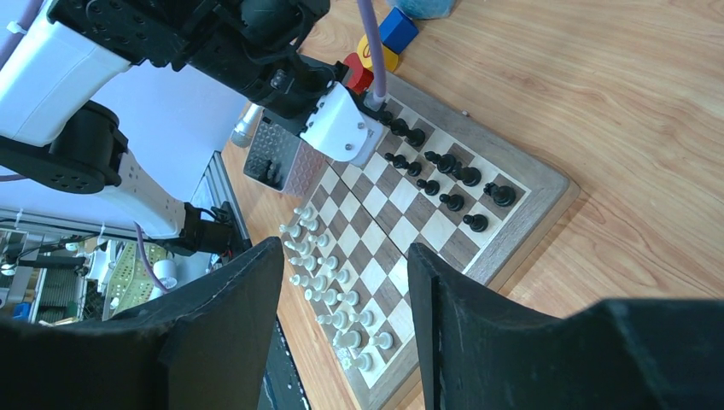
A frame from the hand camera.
The left/right displacement of the black pawn at pixel x=475, y=221 relative to the tool tip is 10.5 cm right.
Measured along the approach axis, the fingertips are short of the black pawn at pixel x=475, y=221 by 10.5 cm.
Measured along the approach axis, the fingertips are short of the board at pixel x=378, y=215 by 16.9 cm.
